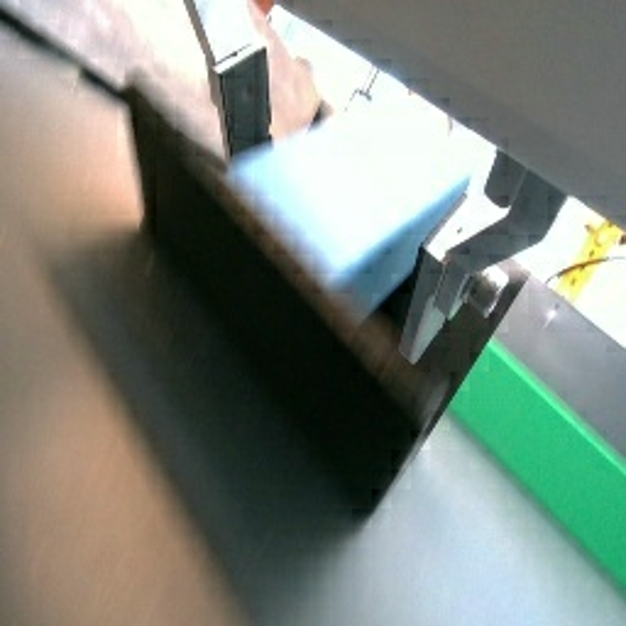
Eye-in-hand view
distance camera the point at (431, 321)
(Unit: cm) 12.1 centimeters.
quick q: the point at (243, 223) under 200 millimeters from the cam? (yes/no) Yes.
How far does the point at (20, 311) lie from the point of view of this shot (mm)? 78 millimeters.
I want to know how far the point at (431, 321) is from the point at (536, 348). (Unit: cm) 49.5 centimeters.
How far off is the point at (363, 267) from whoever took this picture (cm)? 11.2 centimeters.
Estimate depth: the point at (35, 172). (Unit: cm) 12.6 centimeters.
